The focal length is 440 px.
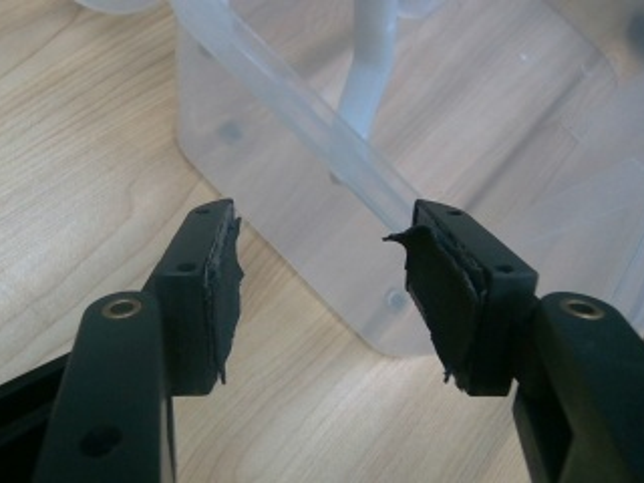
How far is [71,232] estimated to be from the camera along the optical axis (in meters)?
0.19

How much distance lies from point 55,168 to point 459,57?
0.26 metres

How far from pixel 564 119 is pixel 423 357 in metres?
0.20

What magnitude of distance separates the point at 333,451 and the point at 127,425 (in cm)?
16.2

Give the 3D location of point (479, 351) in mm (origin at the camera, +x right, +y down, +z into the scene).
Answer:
(29, 20, 83)

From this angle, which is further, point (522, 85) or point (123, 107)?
point (522, 85)

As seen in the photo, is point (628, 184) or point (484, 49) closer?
point (628, 184)

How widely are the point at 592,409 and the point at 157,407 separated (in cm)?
5.4

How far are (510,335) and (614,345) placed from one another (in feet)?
0.06

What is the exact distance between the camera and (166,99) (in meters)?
0.22

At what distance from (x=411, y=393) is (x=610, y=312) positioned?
152 mm

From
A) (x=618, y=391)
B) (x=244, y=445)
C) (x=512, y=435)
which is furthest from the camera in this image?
(x=512, y=435)

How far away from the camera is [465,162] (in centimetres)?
27.1

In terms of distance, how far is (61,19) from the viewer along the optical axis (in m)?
0.22

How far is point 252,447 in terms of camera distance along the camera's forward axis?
18.3 cm

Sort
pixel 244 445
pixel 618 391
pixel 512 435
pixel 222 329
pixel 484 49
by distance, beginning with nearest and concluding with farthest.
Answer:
pixel 618 391, pixel 222 329, pixel 244 445, pixel 512 435, pixel 484 49

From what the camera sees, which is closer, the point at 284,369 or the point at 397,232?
the point at 397,232

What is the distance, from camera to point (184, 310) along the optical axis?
0.251 feet

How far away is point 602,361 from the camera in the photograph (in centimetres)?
6.3

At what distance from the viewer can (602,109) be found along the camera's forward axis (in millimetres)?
328

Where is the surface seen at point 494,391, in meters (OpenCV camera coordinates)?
(0.033, 0.029, 0.086)

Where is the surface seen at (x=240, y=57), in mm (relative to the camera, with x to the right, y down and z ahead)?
(-23, -52, 122)

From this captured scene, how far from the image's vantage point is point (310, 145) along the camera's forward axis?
0.13 meters
